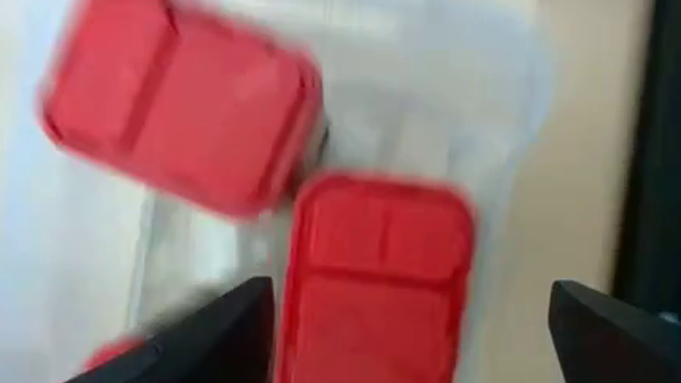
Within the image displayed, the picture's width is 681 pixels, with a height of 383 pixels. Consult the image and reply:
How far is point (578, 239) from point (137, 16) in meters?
0.198

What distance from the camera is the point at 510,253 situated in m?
0.228

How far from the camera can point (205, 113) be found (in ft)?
0.426

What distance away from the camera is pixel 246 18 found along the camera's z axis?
0.223 m

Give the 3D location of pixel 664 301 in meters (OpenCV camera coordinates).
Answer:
(0.150, 0.051, 0.230)

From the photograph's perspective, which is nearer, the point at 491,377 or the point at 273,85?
the point at 273,85

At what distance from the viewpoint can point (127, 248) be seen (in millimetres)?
221

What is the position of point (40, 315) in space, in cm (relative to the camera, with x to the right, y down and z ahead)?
(-12.9, 5.3, 22.0)

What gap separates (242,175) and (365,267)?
0.042 metres

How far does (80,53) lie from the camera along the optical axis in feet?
0.420

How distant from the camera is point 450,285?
0.469 feet

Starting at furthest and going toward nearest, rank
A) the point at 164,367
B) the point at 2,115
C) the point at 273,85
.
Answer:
the point at 2,115
the point at 273,85
the point at 164,367

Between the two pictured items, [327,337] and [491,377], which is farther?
[491,377]

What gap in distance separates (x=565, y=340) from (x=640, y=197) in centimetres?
16.6

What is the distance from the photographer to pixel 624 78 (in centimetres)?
22.9

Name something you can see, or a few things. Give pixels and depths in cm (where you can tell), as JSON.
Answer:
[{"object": "clear tray", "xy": [507, 67]}, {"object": "red packets", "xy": [375, 299], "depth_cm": 14.1}]

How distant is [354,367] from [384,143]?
110mm

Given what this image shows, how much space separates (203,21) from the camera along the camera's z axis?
5.09 inches
